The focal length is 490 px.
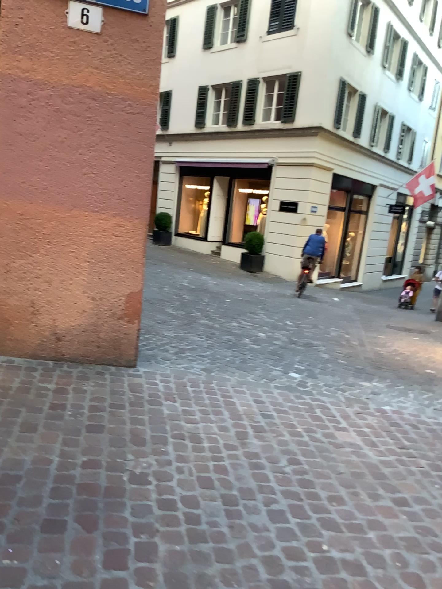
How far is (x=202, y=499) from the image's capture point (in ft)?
6.86

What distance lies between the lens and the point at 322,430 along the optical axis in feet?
9.80

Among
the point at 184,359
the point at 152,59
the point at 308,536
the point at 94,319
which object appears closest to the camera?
the point at 308,536

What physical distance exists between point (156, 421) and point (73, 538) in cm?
102

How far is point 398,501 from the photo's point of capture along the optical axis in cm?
232

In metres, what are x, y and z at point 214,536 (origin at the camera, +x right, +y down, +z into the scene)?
(-0.02, 0.95, 1.88)

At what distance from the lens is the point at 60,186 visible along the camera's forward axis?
3.18 metres

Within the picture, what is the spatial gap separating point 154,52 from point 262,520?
2775 mm

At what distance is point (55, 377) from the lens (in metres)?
3.07

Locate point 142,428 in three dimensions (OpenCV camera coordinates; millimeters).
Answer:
(-413, 747, 2613)

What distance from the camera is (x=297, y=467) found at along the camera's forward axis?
8.19ft

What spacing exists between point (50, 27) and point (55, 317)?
71.6 inches

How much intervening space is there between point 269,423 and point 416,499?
907 mm

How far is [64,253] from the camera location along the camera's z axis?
3260mm

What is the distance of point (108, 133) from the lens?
3.21m

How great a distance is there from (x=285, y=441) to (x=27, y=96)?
2587 millimetres

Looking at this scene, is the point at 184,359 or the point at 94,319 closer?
the point at 94,319

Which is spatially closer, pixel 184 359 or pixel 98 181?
pixel 98 181

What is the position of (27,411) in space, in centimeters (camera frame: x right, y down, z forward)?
(-101, 65, 257)

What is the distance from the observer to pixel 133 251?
3381 mm

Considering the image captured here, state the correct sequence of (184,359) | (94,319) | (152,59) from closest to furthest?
(152,59) < (94,319) < (184,359)

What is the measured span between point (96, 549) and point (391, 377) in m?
3.35
